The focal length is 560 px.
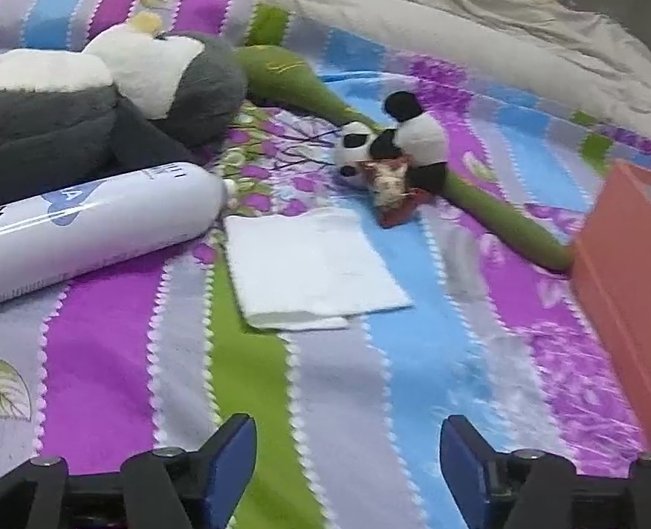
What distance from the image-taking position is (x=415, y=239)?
0.480 meters

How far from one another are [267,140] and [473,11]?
71.7 cm

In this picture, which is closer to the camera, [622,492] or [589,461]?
[622,492]

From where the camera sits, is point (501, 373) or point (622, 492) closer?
point (622, 492)

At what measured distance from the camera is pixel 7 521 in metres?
0.074

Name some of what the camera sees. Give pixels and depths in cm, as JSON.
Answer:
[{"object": "grey duvet", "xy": [426, 10], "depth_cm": 78.4}, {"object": "white spray bottle", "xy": [76, 233], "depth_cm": 33.9}, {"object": "long green plush", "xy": [500, 211], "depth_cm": 51.4}, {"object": "striped bedsheet", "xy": [114, 367], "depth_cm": 29.8}, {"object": "folded white cloth", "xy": [311, 270], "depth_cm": 41.1}, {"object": "small panda plush", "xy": [403, 140], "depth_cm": 50.8}]

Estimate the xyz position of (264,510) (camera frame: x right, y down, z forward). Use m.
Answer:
(-0.031, 0.121, 0.257)

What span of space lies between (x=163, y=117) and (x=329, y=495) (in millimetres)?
324

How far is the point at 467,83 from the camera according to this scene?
2.401 feet

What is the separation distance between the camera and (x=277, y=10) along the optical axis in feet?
2.249

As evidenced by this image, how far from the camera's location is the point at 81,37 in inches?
25.01

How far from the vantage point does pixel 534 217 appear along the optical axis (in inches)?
22.04

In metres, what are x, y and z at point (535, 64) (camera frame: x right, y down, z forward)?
(0.313, -0.308, 0.767)

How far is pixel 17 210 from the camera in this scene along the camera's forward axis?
320mm

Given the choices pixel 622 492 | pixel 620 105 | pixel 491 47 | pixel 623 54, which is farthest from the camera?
pixel 623 54

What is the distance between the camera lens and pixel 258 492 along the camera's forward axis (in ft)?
0.867

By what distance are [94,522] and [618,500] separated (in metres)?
0.092

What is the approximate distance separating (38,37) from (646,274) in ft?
2.433
